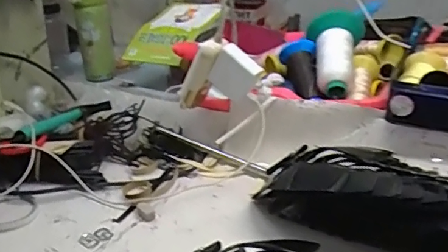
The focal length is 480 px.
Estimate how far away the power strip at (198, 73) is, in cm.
76.2
